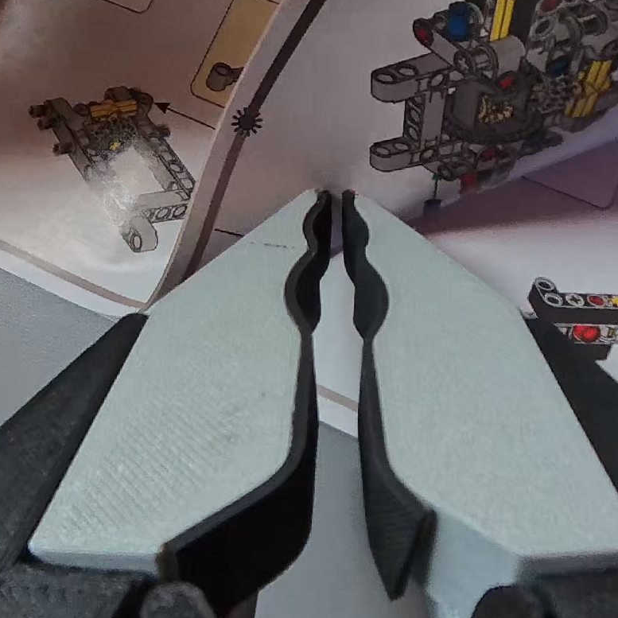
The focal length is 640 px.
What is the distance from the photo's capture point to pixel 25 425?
0.081 m

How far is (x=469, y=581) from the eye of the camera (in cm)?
7.0

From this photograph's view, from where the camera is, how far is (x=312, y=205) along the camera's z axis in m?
0.126

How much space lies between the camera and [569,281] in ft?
0.516

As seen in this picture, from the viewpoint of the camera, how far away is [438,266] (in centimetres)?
10.7

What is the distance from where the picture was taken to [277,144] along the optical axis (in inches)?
5.96

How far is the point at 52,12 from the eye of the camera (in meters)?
0.181

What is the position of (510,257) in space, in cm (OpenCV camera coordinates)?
(5.1, -1.4, 16.0)

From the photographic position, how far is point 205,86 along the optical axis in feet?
0.567

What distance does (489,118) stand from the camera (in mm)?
132
